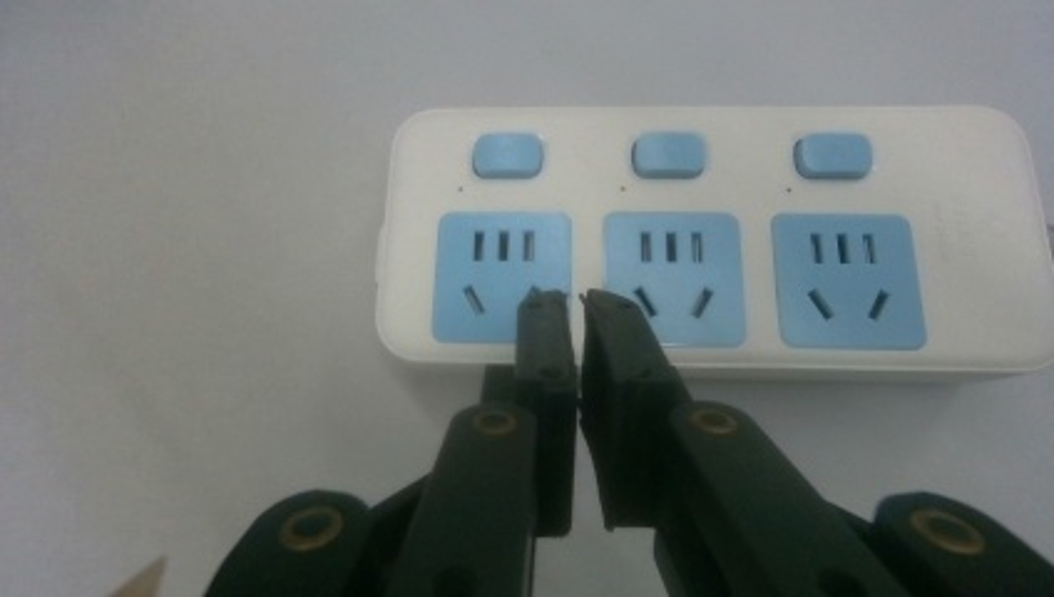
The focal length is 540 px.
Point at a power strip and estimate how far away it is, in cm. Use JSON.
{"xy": [819, 237], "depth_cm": 13.4}
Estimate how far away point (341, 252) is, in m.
0.17
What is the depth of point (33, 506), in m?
0.16
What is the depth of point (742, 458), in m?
0.06
